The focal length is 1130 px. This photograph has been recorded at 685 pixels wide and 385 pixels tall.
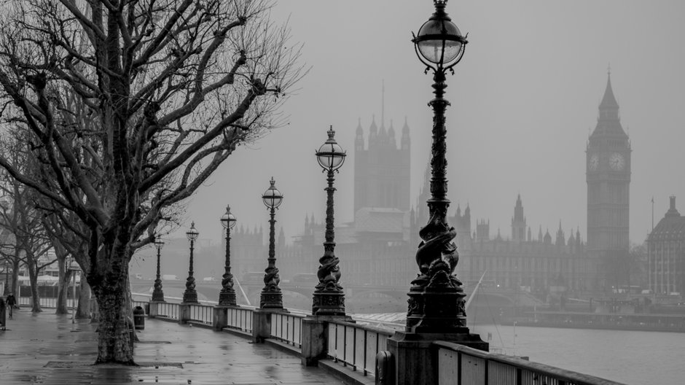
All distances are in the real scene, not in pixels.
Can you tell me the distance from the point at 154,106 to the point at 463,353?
945cm

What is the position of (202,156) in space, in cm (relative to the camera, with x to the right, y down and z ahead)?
(-307, -79, 2481)

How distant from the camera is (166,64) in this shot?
2872 centimetres

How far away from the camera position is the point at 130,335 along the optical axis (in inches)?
1030

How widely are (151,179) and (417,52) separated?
9.34 meters

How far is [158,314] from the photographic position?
59375 millimetres

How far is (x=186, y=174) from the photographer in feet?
82.0

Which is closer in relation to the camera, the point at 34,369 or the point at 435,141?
the point at 435,141

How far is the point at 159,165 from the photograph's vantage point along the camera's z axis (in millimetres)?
25688

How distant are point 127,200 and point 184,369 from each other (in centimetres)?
347

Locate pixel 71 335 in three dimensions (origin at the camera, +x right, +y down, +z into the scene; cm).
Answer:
(-857, 452, 3578)

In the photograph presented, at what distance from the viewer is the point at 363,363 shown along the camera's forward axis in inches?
729

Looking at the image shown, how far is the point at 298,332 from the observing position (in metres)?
27.7

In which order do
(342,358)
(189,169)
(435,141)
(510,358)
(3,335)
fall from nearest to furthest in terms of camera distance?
(510,358) < (435,141) < (342,358) < (189,169) < (3,335)

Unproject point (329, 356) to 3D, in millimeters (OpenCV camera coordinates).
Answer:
(-265, 3221, 22312)

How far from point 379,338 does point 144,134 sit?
6966 mm

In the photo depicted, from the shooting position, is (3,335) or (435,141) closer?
(435,141)

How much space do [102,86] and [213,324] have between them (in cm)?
2300

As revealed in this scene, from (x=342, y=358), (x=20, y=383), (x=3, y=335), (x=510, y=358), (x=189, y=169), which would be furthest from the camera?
(x=3, y=335)

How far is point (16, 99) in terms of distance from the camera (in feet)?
64.0

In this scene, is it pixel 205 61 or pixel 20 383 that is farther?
pixel 205 61

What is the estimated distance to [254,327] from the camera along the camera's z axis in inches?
1288

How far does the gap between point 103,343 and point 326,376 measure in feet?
14.5
